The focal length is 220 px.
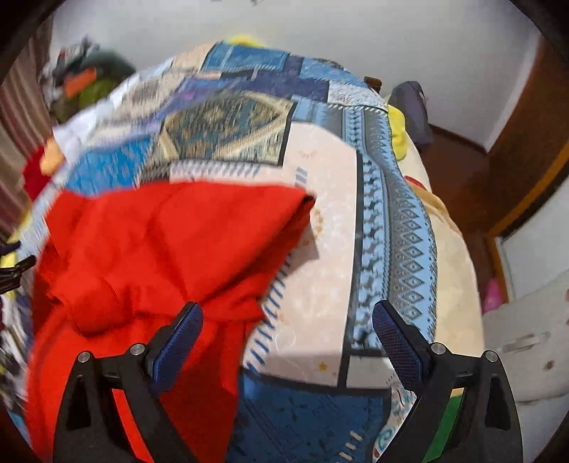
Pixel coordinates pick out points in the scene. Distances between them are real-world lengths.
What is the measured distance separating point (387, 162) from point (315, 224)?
17.9 centimetres

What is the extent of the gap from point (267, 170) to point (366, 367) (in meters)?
0.238

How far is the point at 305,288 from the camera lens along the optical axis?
18.8 centimetres

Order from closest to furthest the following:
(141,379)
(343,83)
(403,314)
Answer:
(141,379), (403,314), (343,83)

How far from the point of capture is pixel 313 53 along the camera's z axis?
994mm

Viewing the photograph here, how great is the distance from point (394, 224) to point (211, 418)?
230 millimetres

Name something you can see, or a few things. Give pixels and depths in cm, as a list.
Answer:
- bed [330, 214]: 22.0 cm

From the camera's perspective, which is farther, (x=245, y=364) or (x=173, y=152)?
(x=173, y=152)

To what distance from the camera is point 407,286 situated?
0.174 meters

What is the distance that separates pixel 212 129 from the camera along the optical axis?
0.935 feet

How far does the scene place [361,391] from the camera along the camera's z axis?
0.430 feet

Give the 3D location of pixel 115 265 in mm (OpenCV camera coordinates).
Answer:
(-177, 26, 174)

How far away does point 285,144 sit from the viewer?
0.889ft

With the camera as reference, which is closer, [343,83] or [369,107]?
[369,107]

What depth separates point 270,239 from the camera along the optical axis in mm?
173

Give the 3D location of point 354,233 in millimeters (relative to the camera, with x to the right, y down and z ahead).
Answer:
(65, -7, 205)

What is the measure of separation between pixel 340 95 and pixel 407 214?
1.073 ft

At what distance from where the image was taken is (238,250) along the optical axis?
16.9 centimetres
